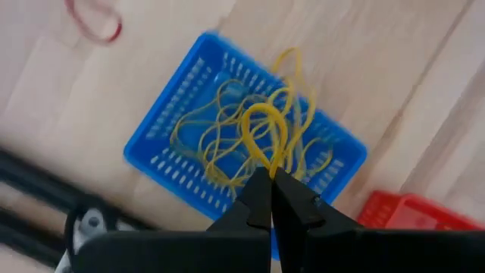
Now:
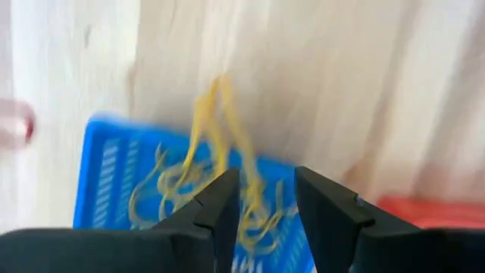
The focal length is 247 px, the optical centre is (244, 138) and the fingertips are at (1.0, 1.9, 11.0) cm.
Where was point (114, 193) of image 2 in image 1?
[172, 111]
